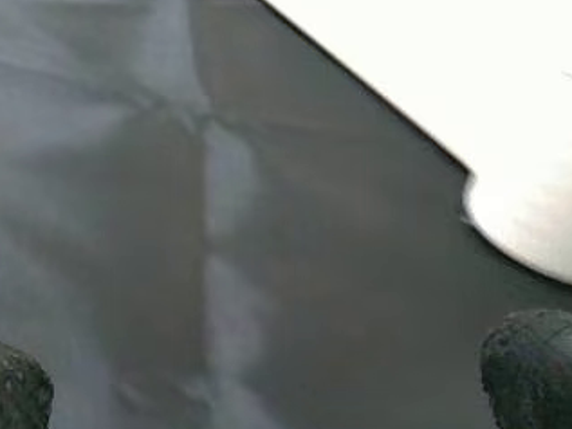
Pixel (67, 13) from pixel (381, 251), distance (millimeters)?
173 mm.
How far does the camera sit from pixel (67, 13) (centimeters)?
29.3 cm.
